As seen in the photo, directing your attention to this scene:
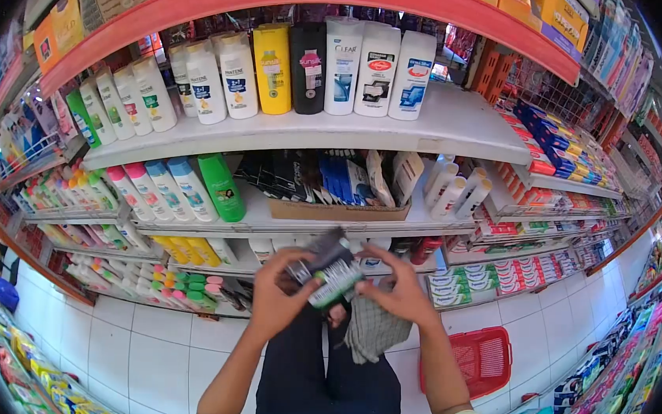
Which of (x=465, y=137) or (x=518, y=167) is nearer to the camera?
(x=465, y=137)

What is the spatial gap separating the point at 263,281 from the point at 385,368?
39.5 cm

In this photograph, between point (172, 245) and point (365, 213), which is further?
point (172, 245)

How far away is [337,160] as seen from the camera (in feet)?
1.696

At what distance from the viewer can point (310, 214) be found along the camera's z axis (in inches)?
19.07

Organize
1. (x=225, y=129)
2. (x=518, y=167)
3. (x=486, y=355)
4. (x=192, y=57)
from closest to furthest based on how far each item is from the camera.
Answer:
(x=192, y=57) < (x=225, y=129) < (x=518, y=167) < (x=486, y=355)

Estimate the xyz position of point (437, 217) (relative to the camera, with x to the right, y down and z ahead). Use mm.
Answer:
(249, 24, 528)

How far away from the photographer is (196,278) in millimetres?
758

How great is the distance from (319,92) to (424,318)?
1.161 ft

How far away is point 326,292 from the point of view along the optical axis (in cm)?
35.4

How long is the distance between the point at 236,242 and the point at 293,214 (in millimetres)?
360

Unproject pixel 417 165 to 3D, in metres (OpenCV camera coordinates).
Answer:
(0.162, -0.079, 0.427)

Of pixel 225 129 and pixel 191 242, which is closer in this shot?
pixel 225 129

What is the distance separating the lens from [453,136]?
32.7cm

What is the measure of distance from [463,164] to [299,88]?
0.589 metres

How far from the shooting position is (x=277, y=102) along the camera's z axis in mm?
307

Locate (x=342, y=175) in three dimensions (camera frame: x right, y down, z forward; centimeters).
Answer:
(2.4, -6.4, 49.1)

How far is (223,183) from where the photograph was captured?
42.0 centimetres

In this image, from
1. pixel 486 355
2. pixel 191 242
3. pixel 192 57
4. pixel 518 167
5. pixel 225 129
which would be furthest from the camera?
pixel 486 355

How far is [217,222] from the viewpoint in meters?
0.478

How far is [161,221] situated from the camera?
1.575 ft

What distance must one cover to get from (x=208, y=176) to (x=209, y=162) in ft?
0.108

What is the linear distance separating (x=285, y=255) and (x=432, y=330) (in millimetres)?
247
